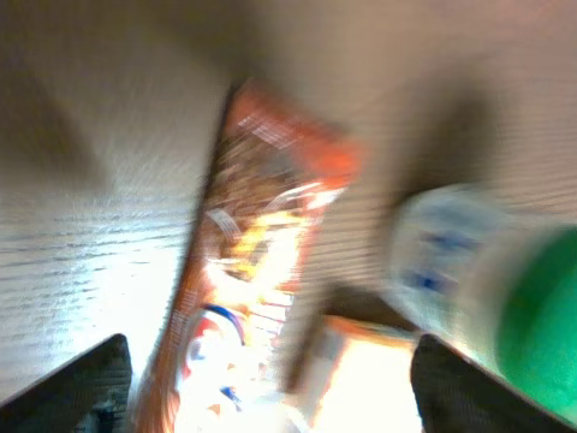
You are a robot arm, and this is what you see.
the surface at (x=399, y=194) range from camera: 7 inches
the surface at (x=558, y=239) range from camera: 5 inches
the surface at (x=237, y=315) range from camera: 6 inches
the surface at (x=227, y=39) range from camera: 5 inches
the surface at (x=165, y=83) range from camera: 5 inches
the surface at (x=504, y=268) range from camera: 5 inches
